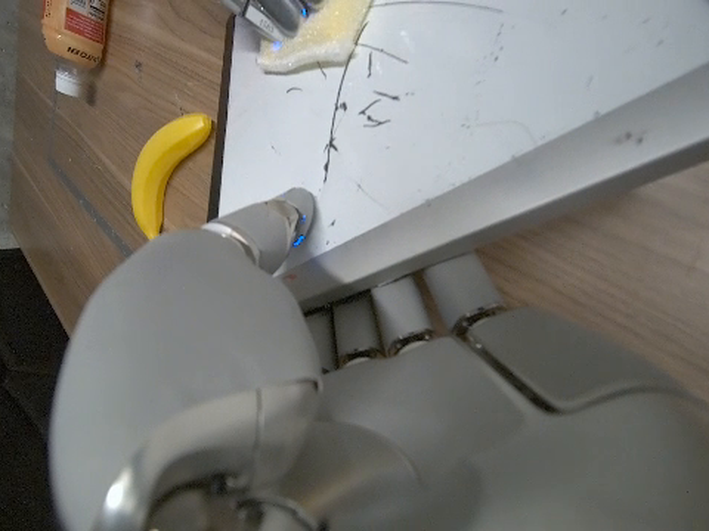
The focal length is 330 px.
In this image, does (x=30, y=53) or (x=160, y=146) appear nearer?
(x=160, y=146)

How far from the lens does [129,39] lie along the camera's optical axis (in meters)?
0.388

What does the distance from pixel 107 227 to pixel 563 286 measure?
0.547 meters

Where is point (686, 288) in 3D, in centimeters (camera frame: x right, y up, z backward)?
(14.7, -1.0, -17.2)

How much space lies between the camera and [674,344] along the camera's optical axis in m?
0.174

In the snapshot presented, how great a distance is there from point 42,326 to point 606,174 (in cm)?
83.0

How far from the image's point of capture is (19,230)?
662mm

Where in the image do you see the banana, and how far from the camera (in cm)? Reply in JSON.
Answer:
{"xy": [169, 167], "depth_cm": 33.8}

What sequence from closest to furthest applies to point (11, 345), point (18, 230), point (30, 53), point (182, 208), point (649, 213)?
point (649, 213) < point (182, 208) < point (11, 345) < point (30, 53) < point (18, 230)

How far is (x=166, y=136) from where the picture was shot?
31.6 cm

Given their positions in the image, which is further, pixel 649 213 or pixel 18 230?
pixel 18 230

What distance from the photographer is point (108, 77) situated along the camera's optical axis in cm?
42.0

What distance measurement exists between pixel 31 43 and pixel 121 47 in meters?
0.375

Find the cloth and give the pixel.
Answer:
(315, 34)

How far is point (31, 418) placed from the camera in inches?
16.93

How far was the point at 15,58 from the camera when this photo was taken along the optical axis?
60.3cm

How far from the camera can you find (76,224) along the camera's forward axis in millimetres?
502

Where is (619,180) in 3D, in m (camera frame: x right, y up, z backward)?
(0.061, 0.018, -0.088)
